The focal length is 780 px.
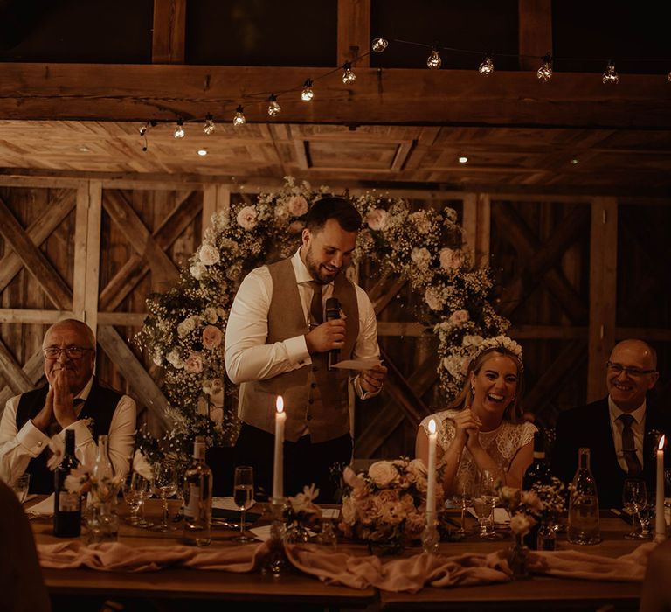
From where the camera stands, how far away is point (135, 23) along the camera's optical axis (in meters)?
4.48

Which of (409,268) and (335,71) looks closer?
(335,71)

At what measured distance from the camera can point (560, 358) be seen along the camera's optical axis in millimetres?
6203

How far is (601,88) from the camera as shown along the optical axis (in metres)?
4.23

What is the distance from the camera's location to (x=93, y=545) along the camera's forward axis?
6.86 feet

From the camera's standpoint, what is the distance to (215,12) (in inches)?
175

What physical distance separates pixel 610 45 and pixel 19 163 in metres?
4.35

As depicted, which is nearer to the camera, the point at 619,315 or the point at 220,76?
the point at 220,76

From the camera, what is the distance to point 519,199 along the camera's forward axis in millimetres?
6195

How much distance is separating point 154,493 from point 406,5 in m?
3.14

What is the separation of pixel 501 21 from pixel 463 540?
313cm

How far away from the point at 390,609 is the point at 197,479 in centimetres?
70

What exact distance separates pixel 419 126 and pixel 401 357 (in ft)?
7.94

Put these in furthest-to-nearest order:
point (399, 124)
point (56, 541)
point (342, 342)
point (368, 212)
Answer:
point (368, 212) > point (399, 124) > point (342, 342) > point (56, 541)

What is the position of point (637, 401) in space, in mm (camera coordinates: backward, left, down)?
(-3678, -1428, 453)

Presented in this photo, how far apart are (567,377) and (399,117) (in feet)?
9.71

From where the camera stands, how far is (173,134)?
185 inches

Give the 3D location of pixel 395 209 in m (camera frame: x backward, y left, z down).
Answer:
(-5.49, -0.42, -0.68)

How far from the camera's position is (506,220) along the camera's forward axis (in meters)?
6.21

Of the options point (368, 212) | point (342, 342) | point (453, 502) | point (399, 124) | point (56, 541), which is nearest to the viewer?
point (56, 541)

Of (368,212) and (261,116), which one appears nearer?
(261,116)

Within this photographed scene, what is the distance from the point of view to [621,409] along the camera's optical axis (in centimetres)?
370

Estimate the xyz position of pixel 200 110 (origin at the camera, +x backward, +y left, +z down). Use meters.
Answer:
(-4.27, 0.74, -1.07)
